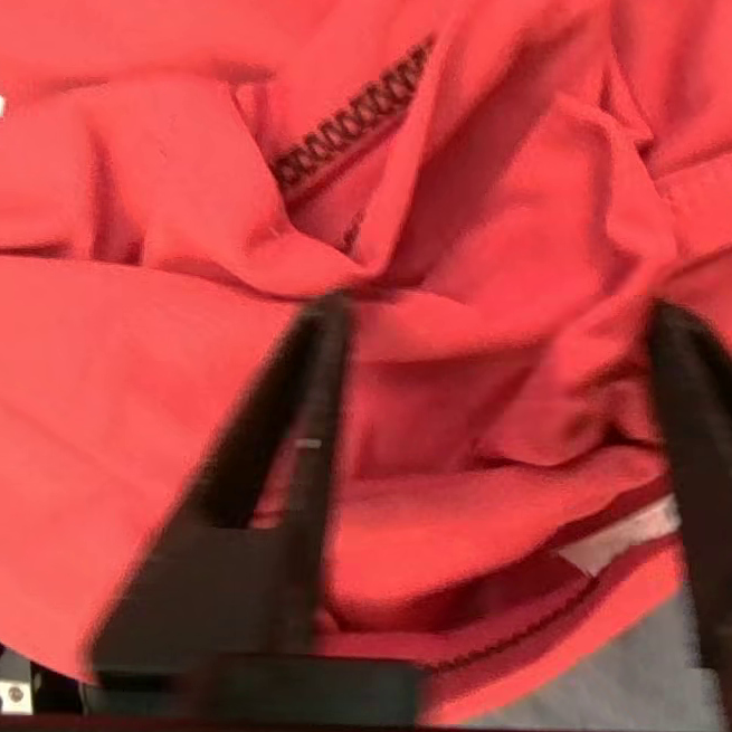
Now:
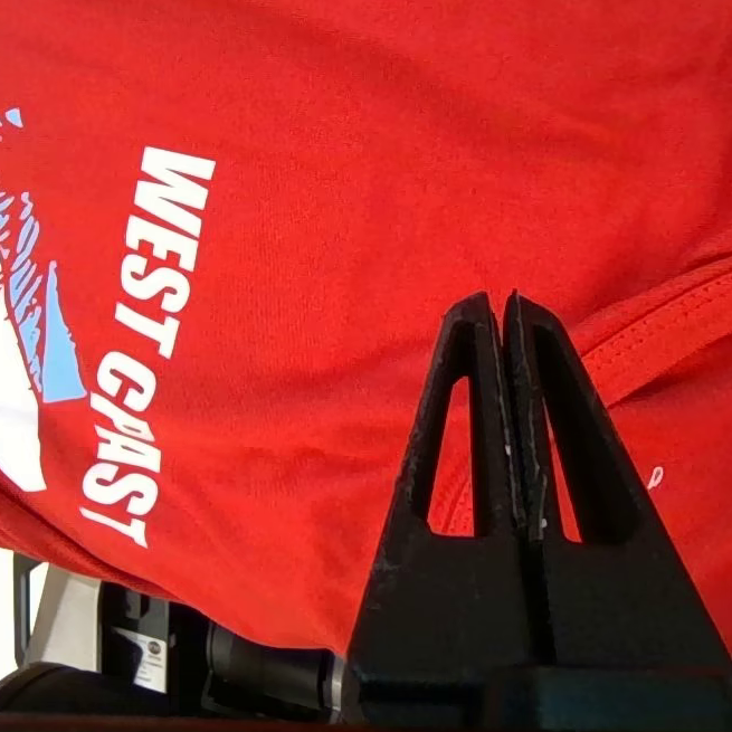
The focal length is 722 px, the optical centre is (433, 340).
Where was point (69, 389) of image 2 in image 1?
out of view
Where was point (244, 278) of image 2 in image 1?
hidden
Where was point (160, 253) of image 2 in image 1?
out of view
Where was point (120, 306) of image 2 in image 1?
out of view
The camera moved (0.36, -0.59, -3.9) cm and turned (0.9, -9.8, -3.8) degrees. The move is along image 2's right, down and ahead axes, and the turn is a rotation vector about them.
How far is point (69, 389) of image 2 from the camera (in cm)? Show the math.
In image 1: out of view, so can't triangulate
Depth by eye ≈ 23.8 cm
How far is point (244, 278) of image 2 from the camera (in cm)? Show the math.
In image 1: hidden, so can't triangulate
Depth by eye ≈ 20.7 cm
